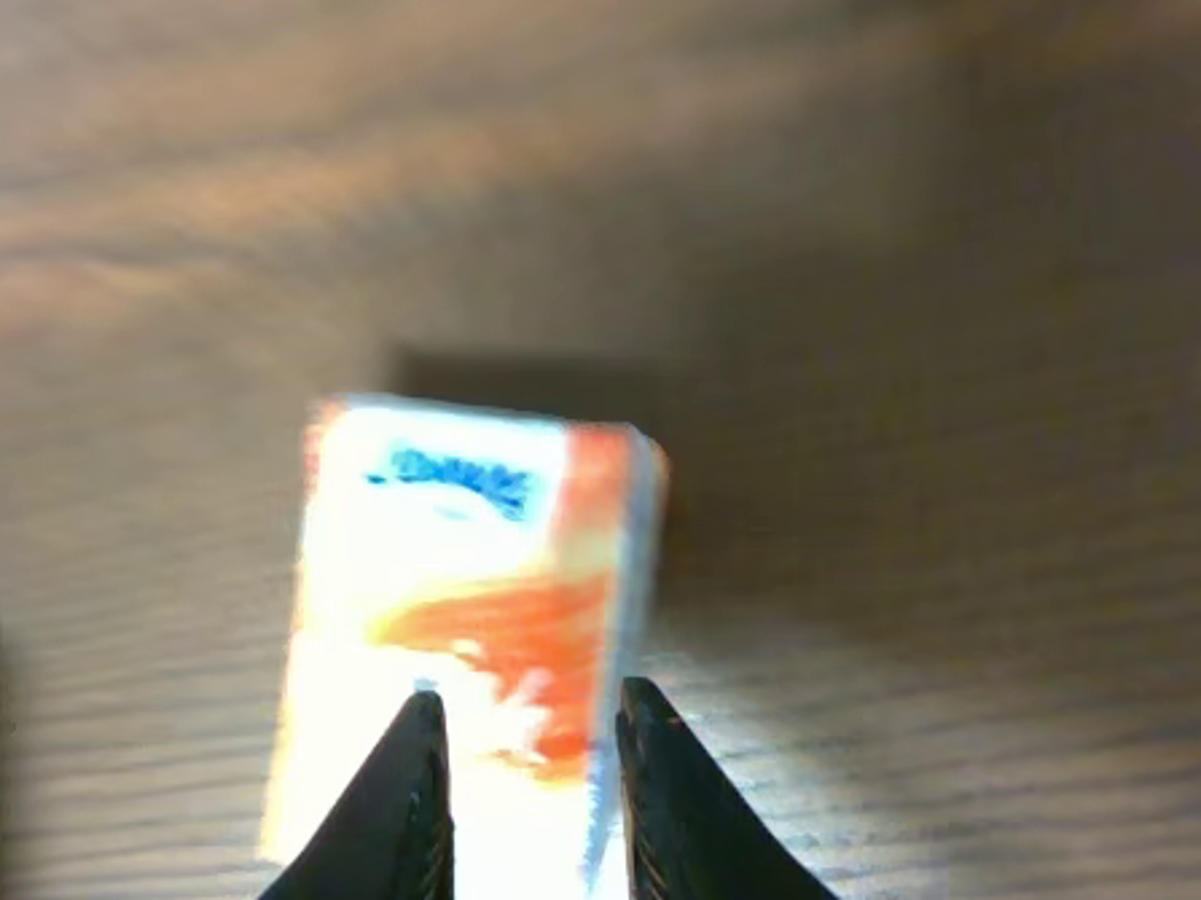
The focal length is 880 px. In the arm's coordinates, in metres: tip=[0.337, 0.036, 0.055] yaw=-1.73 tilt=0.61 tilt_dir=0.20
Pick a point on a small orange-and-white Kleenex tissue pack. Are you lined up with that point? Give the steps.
Small orange-and-white Kleenex tissue pack: at (479, 511)
Spot straight below the gripper: (553, 721)
Gap right in the picture ≈ -0.011 m
Gap up in the picture ≈ 0.029 m
Picture right, in the arm's axes = (cos(yaw), sin(yaw)) = (cos(-1.73), sin(-1.73)) = (-0.159, -0.987)
Picture up, in the arm's axes = (-sin(yaw), cos(yaw)) = (0.987, -0.159)
Move = gap right × picture right + gap up × picture up = -0.011 × (-0.159, -0.987) + 0.029 × (0.987, -0.159) = (0.030, 0.006) m
Target = tip + move = (0.337, 0.036) + (0.030, 0.006) = (0.367, 0.042) m
Length of the move = √(0.030² + 0.006²) = 0.031 m
Lined up (within 0.02 m)? 0.031 ≥ 0.02, so no
